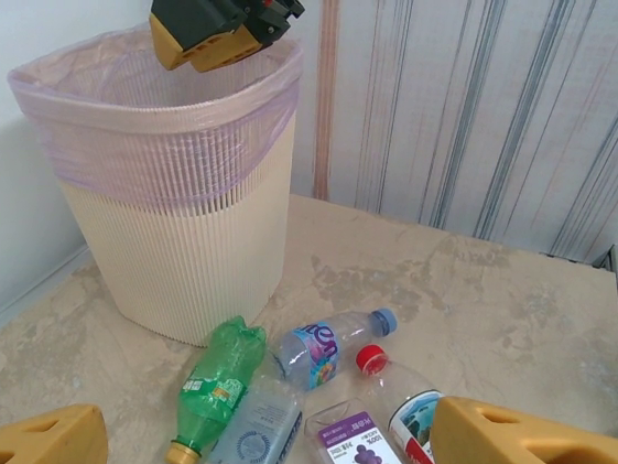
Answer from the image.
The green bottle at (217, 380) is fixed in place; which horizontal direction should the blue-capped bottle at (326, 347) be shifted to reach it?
left
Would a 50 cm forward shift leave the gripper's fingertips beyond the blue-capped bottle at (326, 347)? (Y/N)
Y
